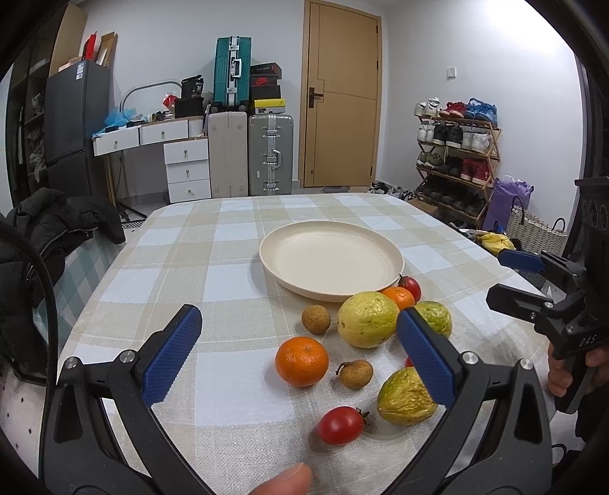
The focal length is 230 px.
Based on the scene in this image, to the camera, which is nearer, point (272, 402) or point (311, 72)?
point (272, 402)

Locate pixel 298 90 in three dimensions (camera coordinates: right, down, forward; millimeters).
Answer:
(-3, -1835, 2471)

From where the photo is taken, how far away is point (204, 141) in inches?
77.40

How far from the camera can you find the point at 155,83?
69.37 inches

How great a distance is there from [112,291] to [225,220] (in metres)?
0.341

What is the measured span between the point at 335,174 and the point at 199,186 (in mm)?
1901

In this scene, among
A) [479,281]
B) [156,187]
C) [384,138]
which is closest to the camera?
[479,281]

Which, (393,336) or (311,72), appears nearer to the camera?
(393,336)

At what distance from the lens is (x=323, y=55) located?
7.583 feet

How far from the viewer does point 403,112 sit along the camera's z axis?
2.602m

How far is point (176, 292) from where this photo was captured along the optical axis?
317 mm

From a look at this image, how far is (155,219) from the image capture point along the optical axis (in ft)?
1.891

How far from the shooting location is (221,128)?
1.949 meters

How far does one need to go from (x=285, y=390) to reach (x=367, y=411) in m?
0.083

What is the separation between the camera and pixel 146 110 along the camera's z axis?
6.094 feet

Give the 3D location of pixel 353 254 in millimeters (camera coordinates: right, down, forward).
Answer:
(101, 29, 429)

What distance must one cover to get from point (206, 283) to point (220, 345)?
130 millimetres
